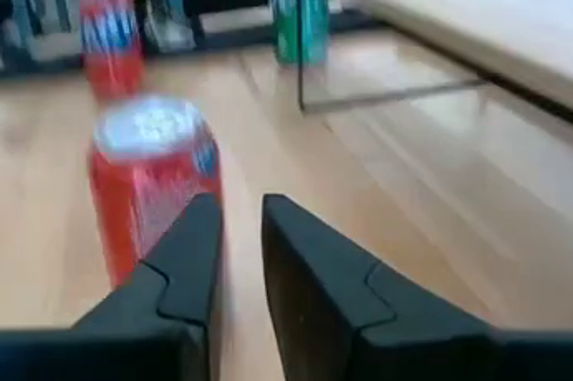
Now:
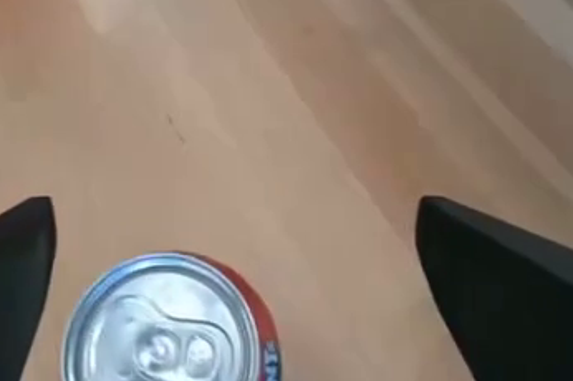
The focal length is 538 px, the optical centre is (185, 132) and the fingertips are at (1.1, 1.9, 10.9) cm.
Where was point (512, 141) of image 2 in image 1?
[468, 223]
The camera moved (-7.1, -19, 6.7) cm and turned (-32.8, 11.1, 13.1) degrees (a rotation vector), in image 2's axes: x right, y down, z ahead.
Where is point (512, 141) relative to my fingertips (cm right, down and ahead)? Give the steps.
In image 1: (468, 223)
Lens distortion: small
Without the rotation = (468, 223) rotated by (32.8, -11.1, -13.1) degrees = (342, -151)
Disparity in y = -151 − 141 = -292 px
Pixels from centre = -151 − 132 = -283 px
Depth = (focal length × move down − pixels from centre × move ahead) / disparity = (538 × (-19) − (-283) × 6.7) / (-292) = (-10222 − (-1896.1)) / (-292) = -8325.9 / (-292) = 28.5 cm
Right of the camera ≈ 17.6 cm
Down from the camera ≈ 0.5 cm
Offset = (right, down, depth) − fingertips = (17.6, 0.5, 28.5) − (1.1, 1.9, 10.9) = (16.5, -1.4, 17.6) cm
If I closed now, would that point be between the fingertips? no
